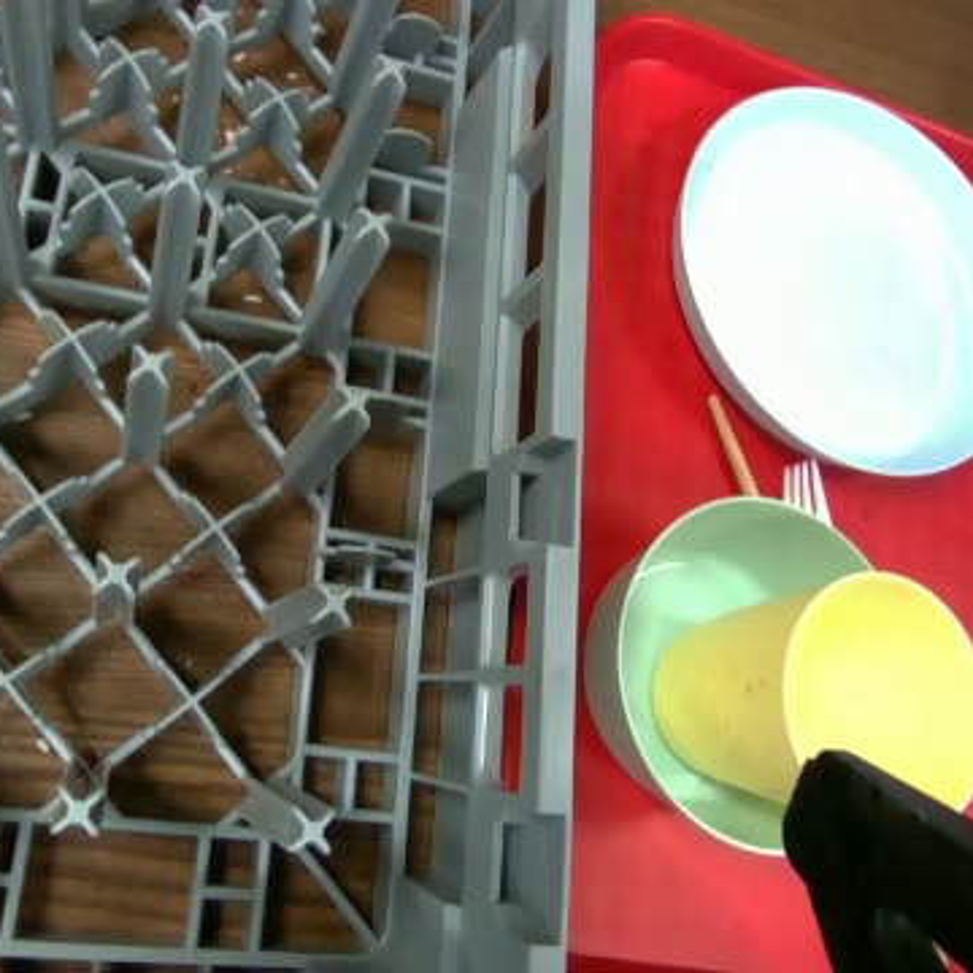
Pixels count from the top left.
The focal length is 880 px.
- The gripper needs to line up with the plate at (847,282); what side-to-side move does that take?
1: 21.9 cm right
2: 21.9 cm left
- 1
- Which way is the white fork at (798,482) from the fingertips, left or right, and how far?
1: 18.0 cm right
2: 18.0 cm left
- 1
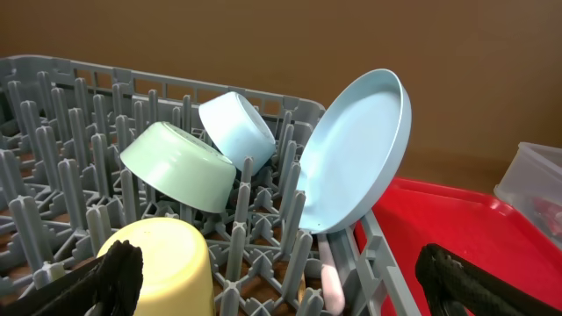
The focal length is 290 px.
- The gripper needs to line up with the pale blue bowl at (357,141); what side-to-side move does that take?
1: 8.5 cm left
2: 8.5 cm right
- 2
